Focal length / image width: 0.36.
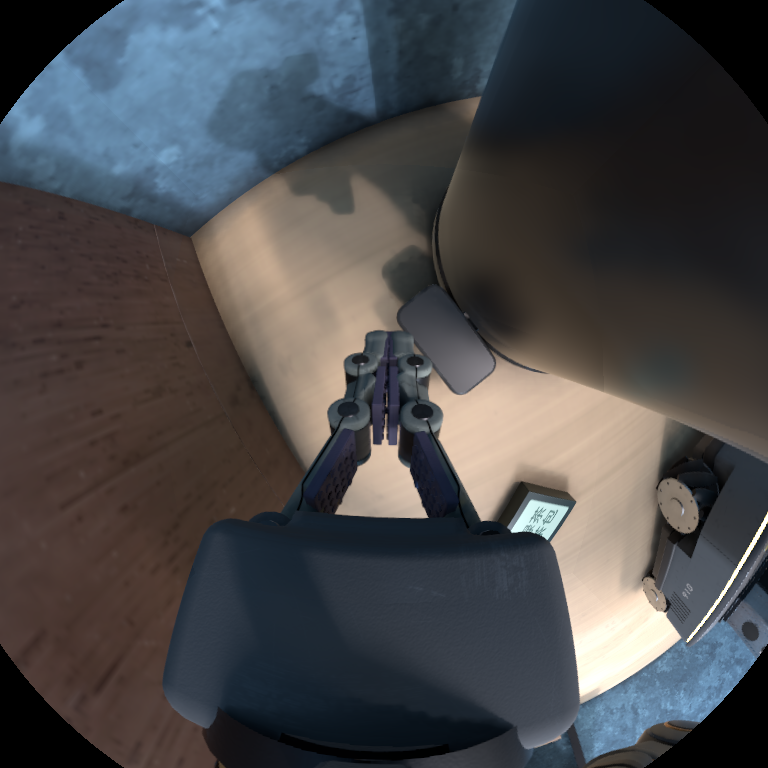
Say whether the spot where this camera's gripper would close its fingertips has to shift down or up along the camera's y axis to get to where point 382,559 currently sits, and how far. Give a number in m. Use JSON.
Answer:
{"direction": "down", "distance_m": 0.041}

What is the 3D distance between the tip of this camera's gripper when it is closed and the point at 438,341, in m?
0.104

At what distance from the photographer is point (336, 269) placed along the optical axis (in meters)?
0.264

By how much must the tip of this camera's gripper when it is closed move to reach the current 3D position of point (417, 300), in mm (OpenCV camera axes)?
(26, -60, 85)

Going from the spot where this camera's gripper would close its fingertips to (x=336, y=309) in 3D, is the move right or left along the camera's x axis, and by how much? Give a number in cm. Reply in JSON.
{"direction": "left", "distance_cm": 5.0}

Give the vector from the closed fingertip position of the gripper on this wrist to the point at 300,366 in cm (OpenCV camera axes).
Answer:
(-9.0, -0.9, 14.5)

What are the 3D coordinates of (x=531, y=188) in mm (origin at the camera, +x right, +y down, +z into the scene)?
(47, -63, 65)

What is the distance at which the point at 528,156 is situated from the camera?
58 mm

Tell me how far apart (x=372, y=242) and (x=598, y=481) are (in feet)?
1.382

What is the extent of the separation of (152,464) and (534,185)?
23.3 centimetres

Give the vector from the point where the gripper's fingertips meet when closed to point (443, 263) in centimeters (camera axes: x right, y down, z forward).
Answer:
(5.0, -9.6, 8.7)

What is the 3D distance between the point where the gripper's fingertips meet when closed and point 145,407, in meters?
0.166

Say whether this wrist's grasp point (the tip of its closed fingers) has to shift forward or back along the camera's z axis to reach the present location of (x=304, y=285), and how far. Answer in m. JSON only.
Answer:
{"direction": "forward", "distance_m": 0.129}

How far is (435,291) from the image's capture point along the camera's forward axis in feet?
0.729

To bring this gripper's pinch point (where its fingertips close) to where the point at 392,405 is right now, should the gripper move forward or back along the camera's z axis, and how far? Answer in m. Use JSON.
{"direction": "back", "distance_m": 0.041}

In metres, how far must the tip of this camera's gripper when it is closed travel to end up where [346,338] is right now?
0.148

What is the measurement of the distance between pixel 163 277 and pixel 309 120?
21.2 centimetres

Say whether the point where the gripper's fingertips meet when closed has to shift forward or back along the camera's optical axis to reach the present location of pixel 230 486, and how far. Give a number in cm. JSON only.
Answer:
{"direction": "forward", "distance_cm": 4.9}

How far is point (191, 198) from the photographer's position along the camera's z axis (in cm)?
20.1

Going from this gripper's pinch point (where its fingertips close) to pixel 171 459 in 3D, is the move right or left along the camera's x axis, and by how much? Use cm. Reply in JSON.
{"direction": "left", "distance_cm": 14.5}
